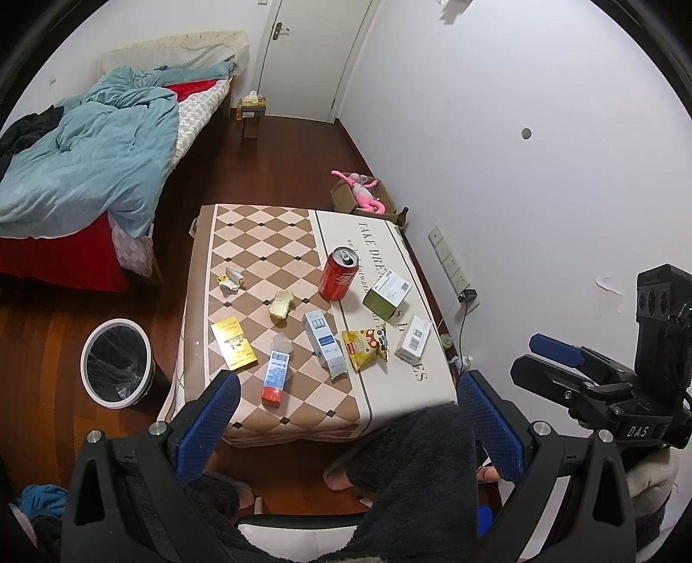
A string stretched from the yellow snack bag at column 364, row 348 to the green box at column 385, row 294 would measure 12.9 centimetres.
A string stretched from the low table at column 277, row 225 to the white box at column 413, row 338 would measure 44.2 centimetres.
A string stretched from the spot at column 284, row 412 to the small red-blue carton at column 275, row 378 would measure 7.1 centimetres.
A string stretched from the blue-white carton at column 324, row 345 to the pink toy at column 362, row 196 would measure 106.4 centimetres.
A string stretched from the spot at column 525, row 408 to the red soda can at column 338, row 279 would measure 82.3 centimetres.
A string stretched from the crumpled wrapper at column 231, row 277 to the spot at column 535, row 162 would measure 99.5 centimetres.
